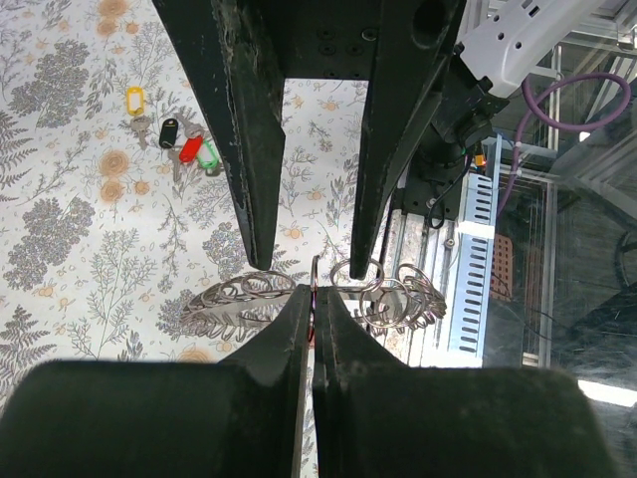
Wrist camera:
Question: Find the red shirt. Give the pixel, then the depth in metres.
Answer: The camera can't see the red shirt from here.

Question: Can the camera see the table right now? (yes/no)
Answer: Yes

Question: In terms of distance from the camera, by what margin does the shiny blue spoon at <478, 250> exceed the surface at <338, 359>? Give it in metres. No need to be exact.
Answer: I don't see a shiny blue spoon.

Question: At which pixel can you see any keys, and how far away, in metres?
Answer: <188, 145>, 0.51 metres

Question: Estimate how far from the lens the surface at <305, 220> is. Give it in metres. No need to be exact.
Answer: Approximately 0.49 metres

